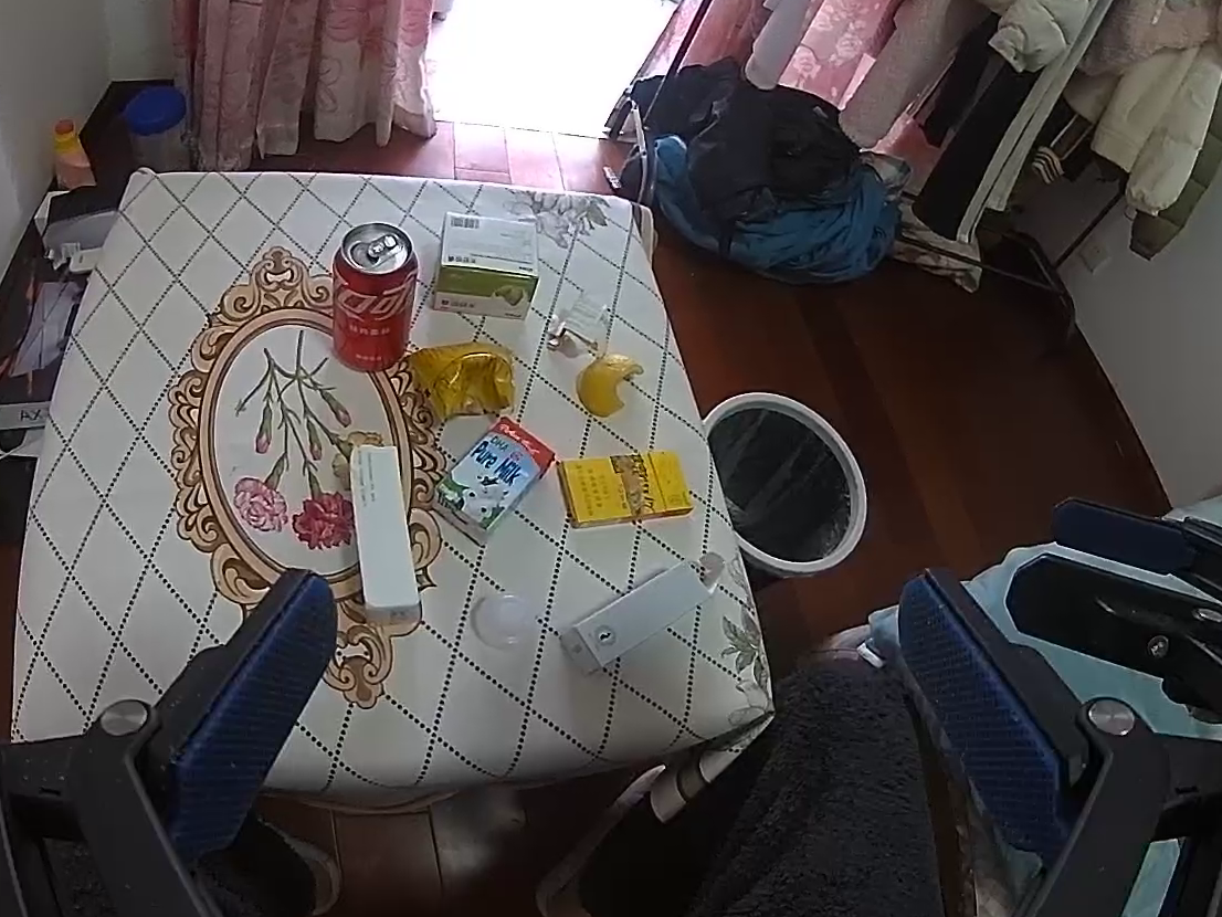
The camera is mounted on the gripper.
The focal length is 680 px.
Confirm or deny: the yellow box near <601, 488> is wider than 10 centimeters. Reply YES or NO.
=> NO
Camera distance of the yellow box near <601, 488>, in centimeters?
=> Around 54.2 centimeters
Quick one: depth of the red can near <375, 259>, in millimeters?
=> Around 472 millimeters
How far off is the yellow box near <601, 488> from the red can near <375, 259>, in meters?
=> Around 0.251 meters
